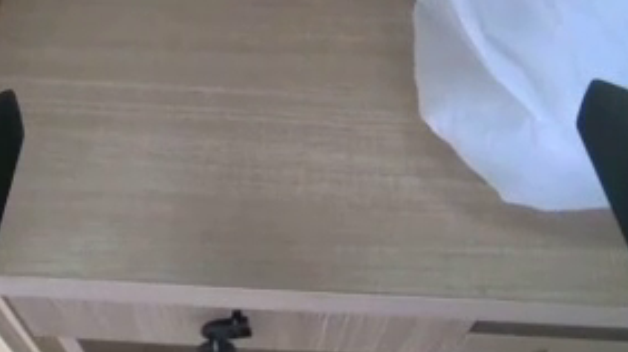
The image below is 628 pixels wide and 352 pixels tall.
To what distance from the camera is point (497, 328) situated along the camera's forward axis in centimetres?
48.4

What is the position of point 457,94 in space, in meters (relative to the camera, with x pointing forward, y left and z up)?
(0.406, -0.076, 0.044)

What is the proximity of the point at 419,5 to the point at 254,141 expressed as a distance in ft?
0.47

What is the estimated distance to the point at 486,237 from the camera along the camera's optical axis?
1.351ft

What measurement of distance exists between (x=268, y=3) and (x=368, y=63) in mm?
81

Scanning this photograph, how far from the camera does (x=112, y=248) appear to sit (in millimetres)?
383

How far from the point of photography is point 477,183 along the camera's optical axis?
0.43 meters

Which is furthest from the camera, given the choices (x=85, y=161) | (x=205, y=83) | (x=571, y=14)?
(x=205, y=83)

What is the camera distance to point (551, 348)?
509 mm

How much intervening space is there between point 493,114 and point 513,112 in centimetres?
1.0

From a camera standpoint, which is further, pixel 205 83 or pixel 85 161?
pixel 205 83

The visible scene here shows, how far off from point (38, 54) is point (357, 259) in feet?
0.77

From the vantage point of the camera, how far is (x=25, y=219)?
386 millimetres

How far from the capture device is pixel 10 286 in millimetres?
378

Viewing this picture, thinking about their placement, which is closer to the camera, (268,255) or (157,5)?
(268,255)

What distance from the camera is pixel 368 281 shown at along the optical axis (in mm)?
391

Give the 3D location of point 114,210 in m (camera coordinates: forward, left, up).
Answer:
(0.394, 0.110, -0.019)

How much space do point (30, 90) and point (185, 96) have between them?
9.5 cm

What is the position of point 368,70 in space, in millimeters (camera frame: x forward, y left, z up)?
(464, -33, 66)

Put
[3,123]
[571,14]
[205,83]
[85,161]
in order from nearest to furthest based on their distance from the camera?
1. [3,123]
2. [571,14]
3. [85,161]
4. [205,83]

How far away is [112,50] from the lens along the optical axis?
0.45m

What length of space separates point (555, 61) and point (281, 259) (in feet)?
0.56

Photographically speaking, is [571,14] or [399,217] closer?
[571,14]
